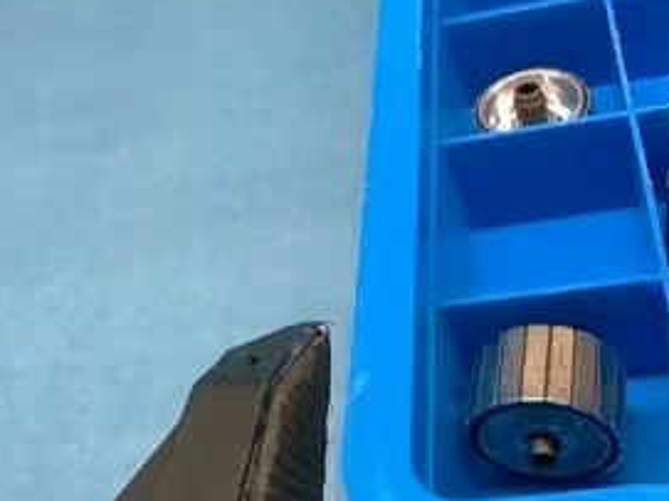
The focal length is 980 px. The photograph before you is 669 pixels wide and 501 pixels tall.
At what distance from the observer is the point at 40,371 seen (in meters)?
0.298

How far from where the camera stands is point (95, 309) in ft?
1.010

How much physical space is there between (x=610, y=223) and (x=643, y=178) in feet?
0.115

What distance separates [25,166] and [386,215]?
204 millimetres

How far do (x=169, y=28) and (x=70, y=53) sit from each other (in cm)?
4.5

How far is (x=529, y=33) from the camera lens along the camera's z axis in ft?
0.939

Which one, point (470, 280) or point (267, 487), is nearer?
point (267, 487)

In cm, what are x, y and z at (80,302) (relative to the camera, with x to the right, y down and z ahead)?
(-7.9, 1.6, 31.2)

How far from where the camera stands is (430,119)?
0.246 meters

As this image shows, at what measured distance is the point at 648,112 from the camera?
241 mm

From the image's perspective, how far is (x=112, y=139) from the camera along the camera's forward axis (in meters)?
0.368

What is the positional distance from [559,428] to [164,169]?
0.192 meters

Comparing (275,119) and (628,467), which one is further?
(275,119)

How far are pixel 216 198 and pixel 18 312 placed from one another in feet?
0.237

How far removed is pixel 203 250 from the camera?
0.312m

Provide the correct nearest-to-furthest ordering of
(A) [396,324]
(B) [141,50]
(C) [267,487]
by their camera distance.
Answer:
(C) [267,487], (A) [396,324], (B) [141,50]

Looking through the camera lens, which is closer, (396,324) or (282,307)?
(396,324)

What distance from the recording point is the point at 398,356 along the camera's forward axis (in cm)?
18.7

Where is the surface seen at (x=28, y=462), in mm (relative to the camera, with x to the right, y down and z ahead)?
(-84, 59, 277)

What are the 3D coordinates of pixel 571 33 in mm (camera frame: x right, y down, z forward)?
(72, -66, 285)

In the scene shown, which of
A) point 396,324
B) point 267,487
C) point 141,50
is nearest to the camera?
point 267,487

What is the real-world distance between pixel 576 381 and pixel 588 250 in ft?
0.243

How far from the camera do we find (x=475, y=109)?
0.935 ft
